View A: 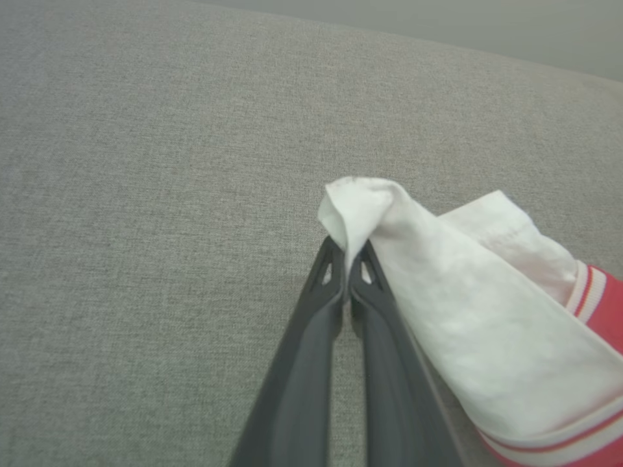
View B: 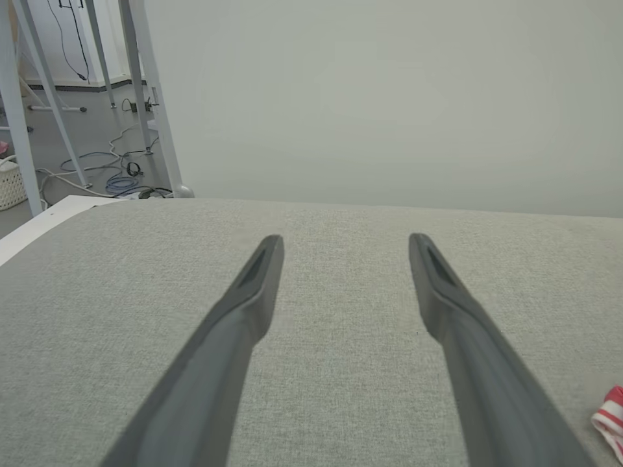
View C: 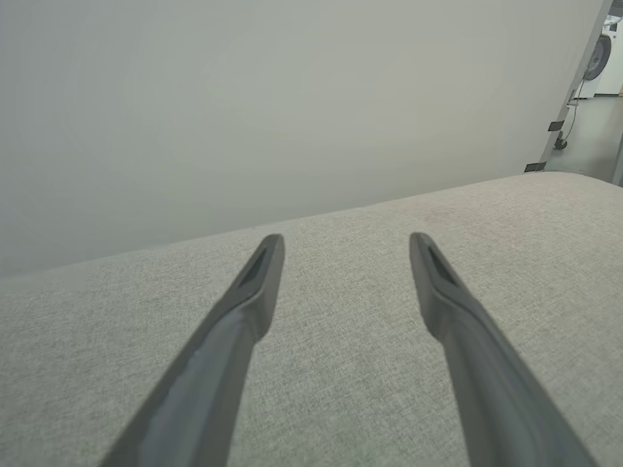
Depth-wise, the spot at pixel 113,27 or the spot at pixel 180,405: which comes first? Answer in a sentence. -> That's the spot at pixel 180,405.
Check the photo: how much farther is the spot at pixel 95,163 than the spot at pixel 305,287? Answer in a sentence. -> The spot at pixel 95,163 is 16.0 cm farther back.
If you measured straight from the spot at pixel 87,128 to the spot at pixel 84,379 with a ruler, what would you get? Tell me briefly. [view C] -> Approximately 30.4 cm.
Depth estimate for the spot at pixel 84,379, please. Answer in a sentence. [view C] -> Its depth is about 16.5 cm.
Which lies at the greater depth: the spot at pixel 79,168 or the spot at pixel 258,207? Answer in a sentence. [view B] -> I think the spot at pixel 79,168.
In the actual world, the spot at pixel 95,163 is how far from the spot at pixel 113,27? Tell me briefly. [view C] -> Around 15.3 cm.
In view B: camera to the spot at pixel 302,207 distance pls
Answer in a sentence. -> I'd estimate 44.2 cm.
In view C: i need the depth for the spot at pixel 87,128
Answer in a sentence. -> Its depth is about 35.9 cm.
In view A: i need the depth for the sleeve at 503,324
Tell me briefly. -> About 10.4 cm.
